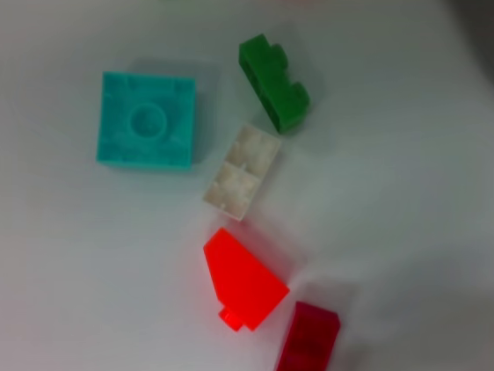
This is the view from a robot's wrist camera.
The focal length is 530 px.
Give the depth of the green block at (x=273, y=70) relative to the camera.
about 186mm
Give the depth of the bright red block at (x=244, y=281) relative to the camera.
about 179mm
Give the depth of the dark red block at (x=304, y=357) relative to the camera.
about 180mm
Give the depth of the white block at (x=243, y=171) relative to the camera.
about 185mm
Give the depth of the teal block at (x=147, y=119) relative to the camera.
about 186mm
